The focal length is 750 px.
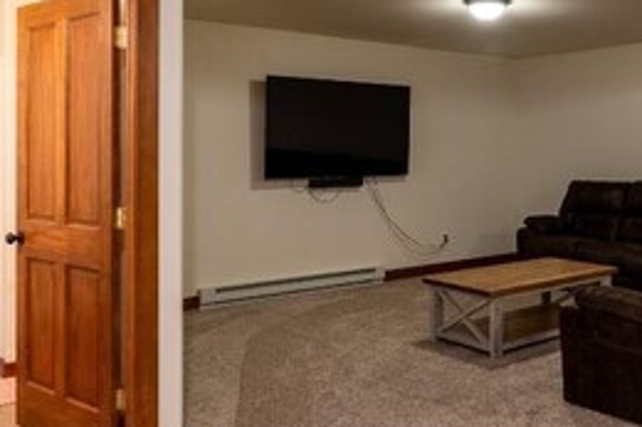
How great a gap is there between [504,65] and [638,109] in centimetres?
180

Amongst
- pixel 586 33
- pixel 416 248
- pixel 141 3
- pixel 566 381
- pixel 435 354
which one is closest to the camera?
pixel 141 3

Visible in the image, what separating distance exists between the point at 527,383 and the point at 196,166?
3.40 m

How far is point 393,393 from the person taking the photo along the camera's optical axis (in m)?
4.13

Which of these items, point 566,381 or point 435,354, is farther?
point 435,354

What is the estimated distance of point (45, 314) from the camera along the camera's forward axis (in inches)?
152

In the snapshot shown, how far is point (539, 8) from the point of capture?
16.9 ft

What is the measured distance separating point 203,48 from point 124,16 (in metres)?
3.19

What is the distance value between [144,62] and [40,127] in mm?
891

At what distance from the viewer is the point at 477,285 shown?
183 inches

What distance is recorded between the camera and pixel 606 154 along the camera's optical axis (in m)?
7.17

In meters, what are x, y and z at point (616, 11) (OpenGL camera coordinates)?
(2.20, 1.51, -5.16)

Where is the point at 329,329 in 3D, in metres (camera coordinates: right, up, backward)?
(0.11, -0.80, -5.55)

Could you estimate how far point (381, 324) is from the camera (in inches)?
221

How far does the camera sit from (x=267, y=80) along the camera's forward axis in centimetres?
651

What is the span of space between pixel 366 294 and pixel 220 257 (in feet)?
4.09

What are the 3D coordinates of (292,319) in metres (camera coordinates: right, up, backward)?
(-0.16, -0.77, -5.90)

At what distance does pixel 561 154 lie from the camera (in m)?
7.68

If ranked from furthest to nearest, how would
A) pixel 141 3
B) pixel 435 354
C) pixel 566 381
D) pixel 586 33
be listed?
pixel 586 33 → pixel 435 354 → pixel 566 381 → pixel 141 3

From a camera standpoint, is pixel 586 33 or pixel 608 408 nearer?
pixel 608 408

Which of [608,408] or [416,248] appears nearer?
[608,408]

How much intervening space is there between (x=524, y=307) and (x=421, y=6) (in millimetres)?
2428

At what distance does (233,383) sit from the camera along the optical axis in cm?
447
